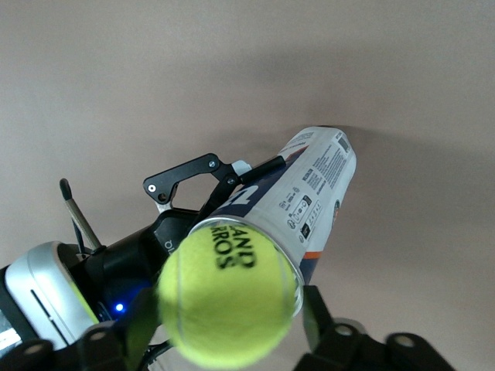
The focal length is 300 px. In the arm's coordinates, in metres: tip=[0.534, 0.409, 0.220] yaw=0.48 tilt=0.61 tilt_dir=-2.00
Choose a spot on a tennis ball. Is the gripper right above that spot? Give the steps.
Tennis ball: at (228, 298)
Going straight down, the gripper lands at: (229, 295)
Offset right in the image ≈ 0.013 m
Offset up in the image ≈ 0.026 m
Image right, in the arm's axes = (cos(yaw), sin(yaw)) = (cos(0.48), sin(0.48)) = (0.887, 0.462)
Image up, in the arm's axes = (-sin(yaw), cos(yaw)) = (-0.462, 0.887)
Move = offset right × image right + offset up × image up = 0.013 × (0.887, 0.462) + 0.026 × (-0.462, 0.887) = (0.000, 0.029) m
New position = tip + move = (0.534, 0.409) + (0.000, 0.029) = (0.534, 0.438) m
Length of the move = √(0.000² + 0.029²) = 0.029 m
Lined up (within 0.02 m)? 0.029 ≥ 0.02, so no
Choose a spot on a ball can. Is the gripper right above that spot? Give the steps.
Ball can: at (305, 197)
Going straight down, the gripper lands at: (229, 295)
Offset right in the image ≈ 0.021 m
Offset up in the image ≈ 0.038 m
Image right, in the arm's axes = (cos(yaw), sin(yaw)) = (cos(0.48), sin(0.48)) = (0.887, 0.462)
Image up, in the arm's axes = (-sin(yaw), cos(yaw)) = (-0.462, 0.887)
Move = offset right × image right + offset up × image up = 0.021 × (0.887, 0.462) + 0.038 × (-0.462, 0.887) = (0.001, 0.043) m
New position = tip + move = (0.534, 0.409) + (0.001, 0.043) = (0.535, 0.452) m
Length of the move = √(0.001² + 0.043²) = 0.043 m
Lined up (within 0.02 m)? 0.043 ≥ 0.02, so no
